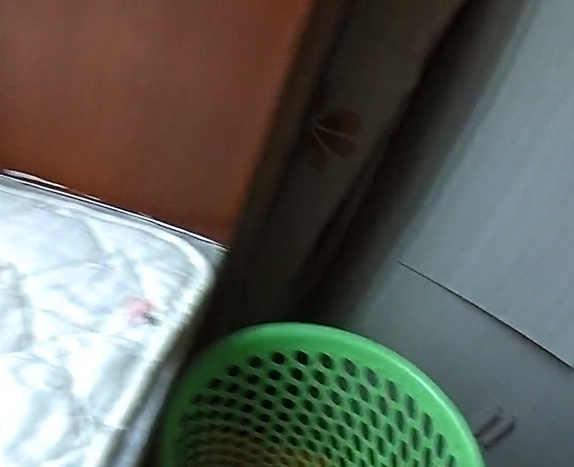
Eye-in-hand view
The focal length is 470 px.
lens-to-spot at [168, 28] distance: 29.9 cm
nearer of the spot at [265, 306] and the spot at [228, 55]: the spot at [228, 55]
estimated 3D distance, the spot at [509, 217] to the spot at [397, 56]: 24.2 cm
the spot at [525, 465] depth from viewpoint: 82.5 cm
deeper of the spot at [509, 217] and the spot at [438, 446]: the spot at [509, 217]
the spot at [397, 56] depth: 58.2 cm
